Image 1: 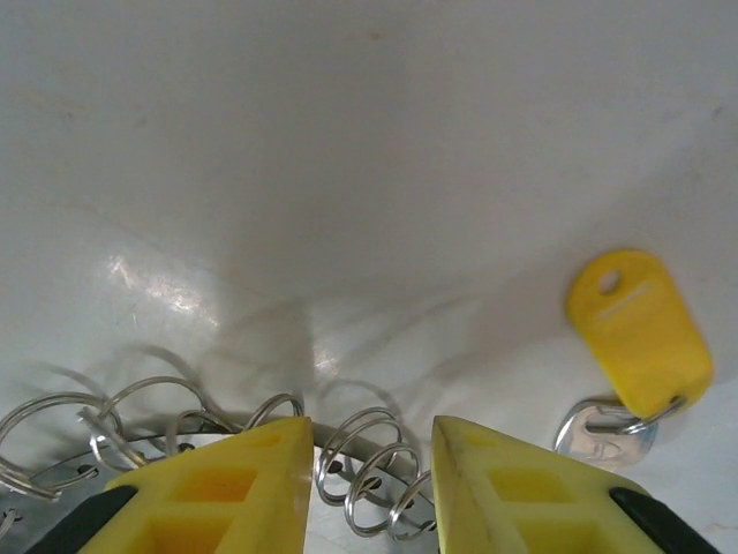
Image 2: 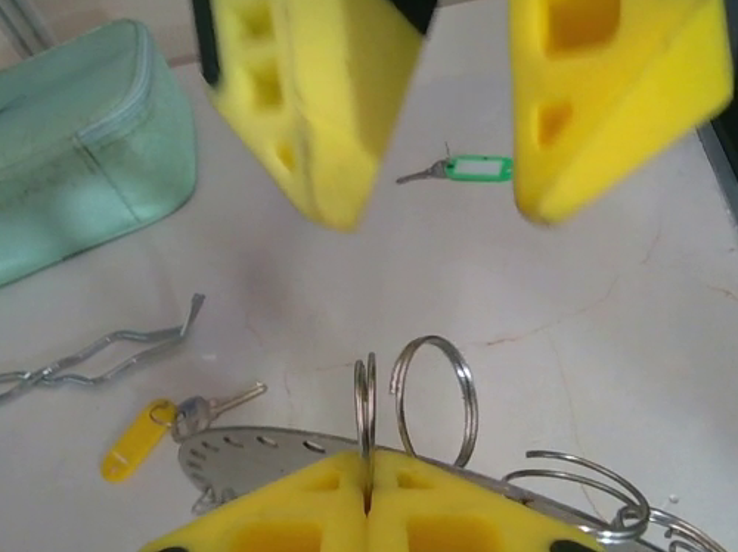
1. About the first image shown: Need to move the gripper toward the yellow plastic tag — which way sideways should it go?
right
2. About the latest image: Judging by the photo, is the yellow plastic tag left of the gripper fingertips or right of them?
left
